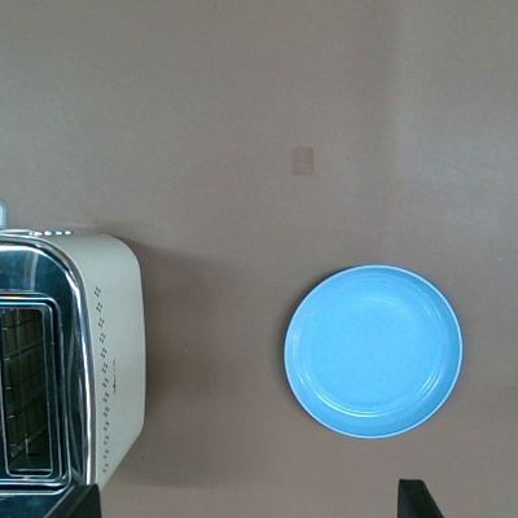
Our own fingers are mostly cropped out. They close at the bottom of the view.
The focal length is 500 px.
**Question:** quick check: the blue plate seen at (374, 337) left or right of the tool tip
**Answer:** right

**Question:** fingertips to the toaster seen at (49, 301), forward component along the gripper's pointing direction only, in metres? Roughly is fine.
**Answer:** 0.22m

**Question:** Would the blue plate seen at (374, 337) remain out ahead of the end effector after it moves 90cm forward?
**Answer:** no

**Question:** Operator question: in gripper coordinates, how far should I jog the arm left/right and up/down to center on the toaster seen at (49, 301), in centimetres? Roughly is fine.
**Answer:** left by 17cm and up by 4cm

